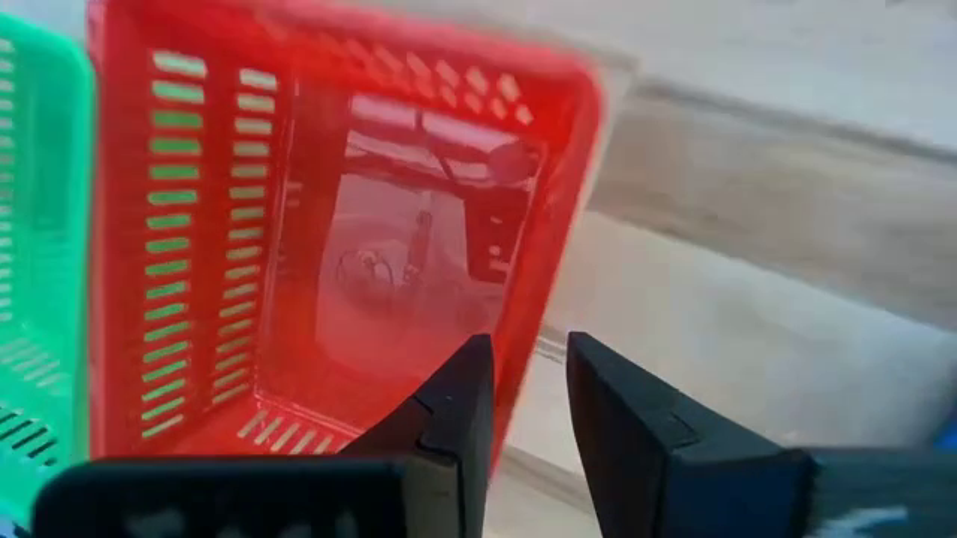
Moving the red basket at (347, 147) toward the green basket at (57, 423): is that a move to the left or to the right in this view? left
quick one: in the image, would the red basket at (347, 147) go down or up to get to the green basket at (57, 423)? down
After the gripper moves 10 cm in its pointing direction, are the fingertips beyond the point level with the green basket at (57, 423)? yes
